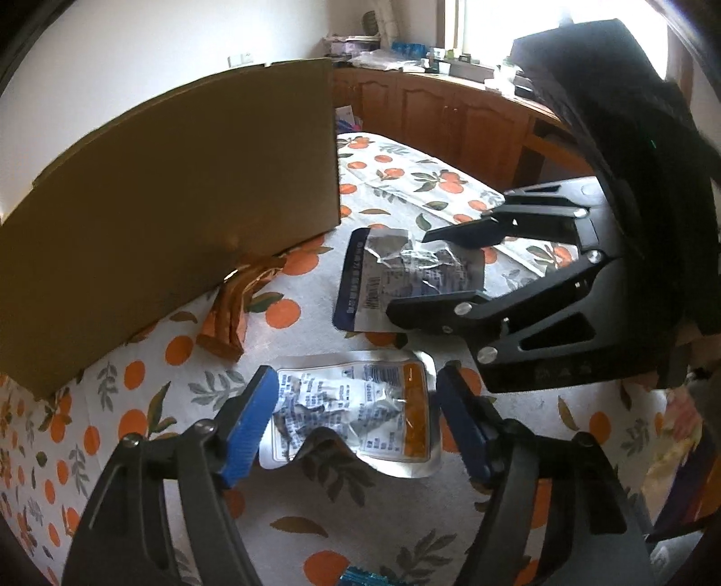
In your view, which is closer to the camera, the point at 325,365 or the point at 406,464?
the point at 406,464

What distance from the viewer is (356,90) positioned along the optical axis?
144.0 cm

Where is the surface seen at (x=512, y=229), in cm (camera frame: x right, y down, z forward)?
(9.1, -4.1, 14.2)

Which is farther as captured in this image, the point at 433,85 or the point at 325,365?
the point at 433,85

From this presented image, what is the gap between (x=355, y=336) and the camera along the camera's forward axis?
0.146m

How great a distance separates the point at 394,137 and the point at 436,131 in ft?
1.109

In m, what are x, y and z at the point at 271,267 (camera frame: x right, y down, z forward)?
(-0.048, -0.018, 0.148)

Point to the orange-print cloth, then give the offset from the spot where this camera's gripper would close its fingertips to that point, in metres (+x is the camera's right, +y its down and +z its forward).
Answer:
(316, 519), offset (-0.018, 0.059, -0.041)

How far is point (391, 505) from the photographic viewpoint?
0.094m

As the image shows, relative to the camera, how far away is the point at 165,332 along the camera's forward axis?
0.146m

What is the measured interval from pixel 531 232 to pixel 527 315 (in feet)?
0.234

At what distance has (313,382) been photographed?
0.115m

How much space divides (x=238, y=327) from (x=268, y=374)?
4.7cm

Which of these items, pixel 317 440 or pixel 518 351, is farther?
pixel 317 440

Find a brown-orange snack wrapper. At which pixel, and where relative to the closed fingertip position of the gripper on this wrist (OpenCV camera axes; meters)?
(230, 315), offset (-0.067, -0.026, 0.005)

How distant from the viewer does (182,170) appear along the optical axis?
0.104 metres

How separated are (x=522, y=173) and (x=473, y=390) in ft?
4.339

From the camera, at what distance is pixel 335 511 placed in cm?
9.2

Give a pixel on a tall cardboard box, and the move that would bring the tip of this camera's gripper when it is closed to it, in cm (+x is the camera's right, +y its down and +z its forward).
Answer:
(180,216), offset (-9.3, -7.8, -1.1)

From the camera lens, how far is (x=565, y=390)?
0.392ft
